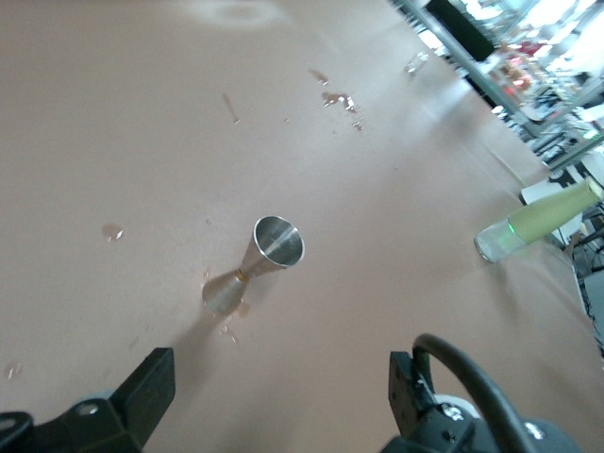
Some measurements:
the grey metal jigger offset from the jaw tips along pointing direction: 0.152 m
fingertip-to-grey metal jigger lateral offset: 0.015 m left
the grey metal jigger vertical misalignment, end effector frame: 0.033 m up
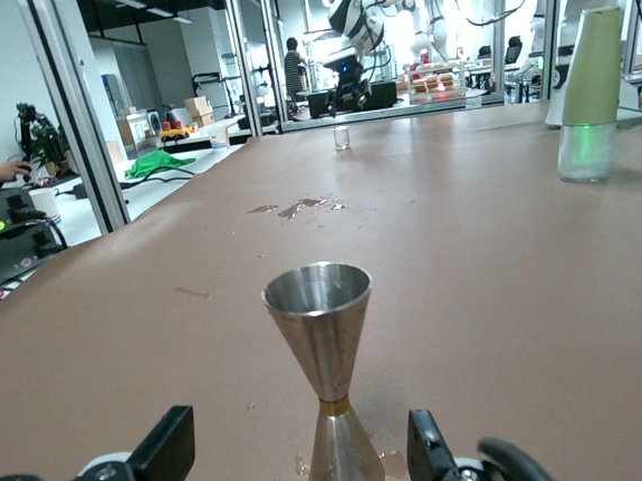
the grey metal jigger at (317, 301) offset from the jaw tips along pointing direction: 0.042 m
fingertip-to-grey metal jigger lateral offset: 0.006 m right
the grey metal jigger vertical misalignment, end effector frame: 0.045 m up
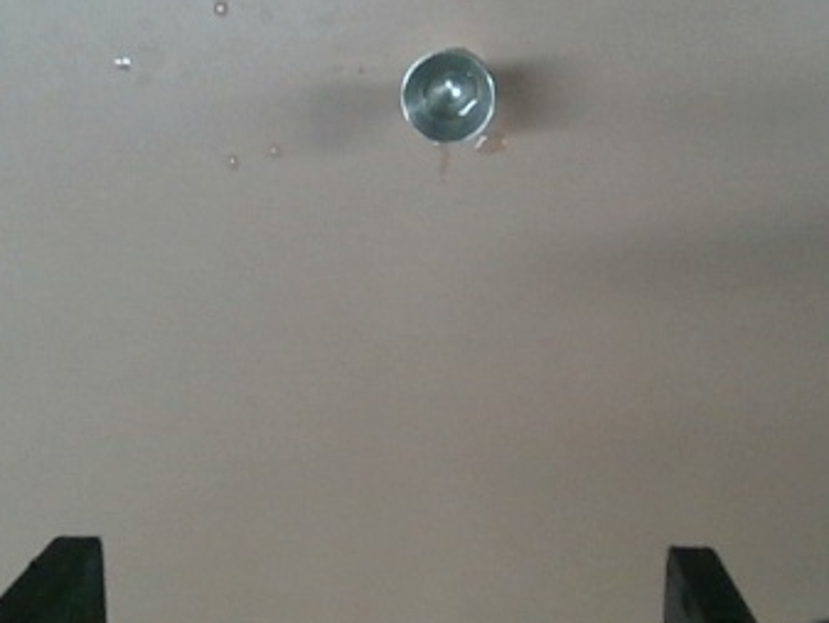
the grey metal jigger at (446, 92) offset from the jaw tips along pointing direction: 0.339 m
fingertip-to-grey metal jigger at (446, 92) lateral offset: 0.010 m right
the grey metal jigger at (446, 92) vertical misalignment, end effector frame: 0.105 m up
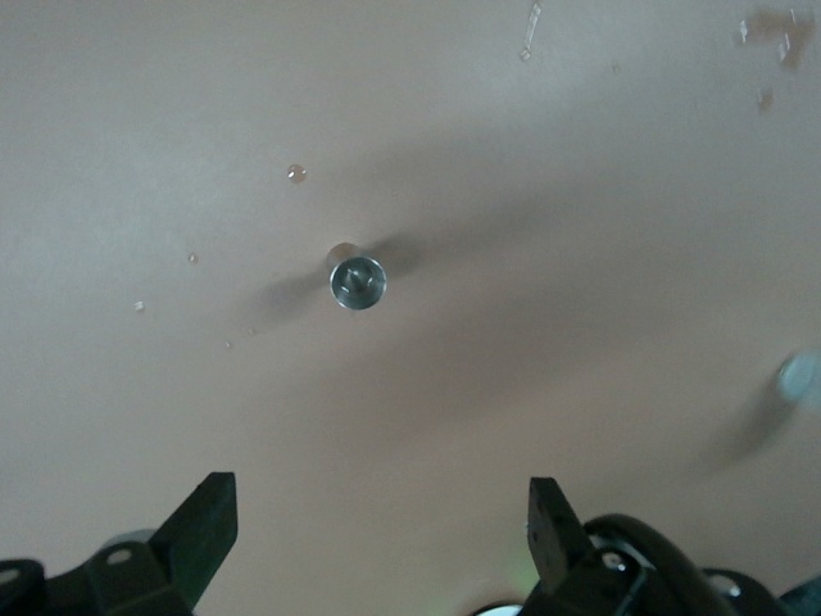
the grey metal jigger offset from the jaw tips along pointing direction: 0.270 m
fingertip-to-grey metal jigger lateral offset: 0.039 m left
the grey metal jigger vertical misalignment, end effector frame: 0.072 m up
